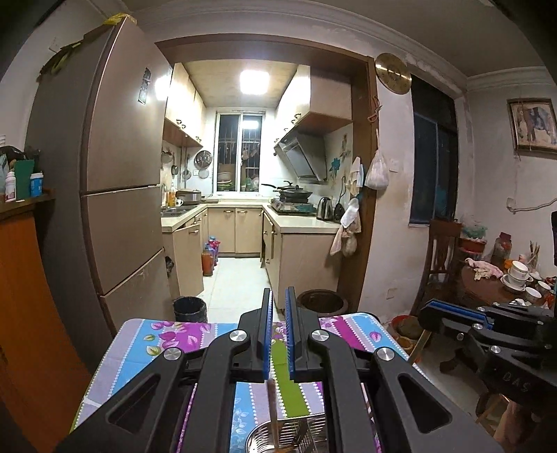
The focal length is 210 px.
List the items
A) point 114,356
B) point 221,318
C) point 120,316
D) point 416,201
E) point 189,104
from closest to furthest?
point 114,356 → point 120,316 → point 416,201 → point 221,318 → point 189,104

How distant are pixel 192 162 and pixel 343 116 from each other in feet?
7.987

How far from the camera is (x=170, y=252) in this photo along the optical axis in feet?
4.846

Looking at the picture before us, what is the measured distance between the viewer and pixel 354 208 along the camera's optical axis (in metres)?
1.400

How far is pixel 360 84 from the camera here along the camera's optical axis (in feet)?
3.906

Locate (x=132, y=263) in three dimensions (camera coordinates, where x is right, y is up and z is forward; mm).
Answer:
(-604, -107, 739)

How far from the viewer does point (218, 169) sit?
3.236 metres

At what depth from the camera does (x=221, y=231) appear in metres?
2.951

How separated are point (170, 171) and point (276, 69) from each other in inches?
73.40

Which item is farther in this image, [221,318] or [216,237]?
[216,237]

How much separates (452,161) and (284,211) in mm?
1813

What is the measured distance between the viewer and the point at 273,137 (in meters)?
3.151

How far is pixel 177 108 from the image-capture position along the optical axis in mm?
1579

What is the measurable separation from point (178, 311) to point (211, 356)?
63.71 inches

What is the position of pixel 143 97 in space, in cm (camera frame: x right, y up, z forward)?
(-57.5, 60.0, 63.5)

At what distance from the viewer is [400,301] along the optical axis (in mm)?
1608

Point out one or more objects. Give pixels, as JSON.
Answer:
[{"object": "thin stick", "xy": [273, 415]}]
